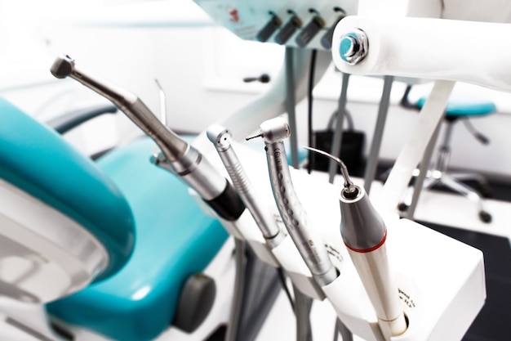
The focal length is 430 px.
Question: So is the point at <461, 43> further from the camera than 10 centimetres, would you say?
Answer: Yep

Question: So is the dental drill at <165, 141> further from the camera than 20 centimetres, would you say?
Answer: Yep

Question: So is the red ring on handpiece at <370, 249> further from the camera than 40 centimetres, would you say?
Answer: Nope

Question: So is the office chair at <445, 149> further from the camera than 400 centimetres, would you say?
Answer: Nope

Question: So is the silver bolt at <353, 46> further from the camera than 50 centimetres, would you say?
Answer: Nope

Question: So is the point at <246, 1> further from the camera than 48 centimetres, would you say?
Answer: Nope

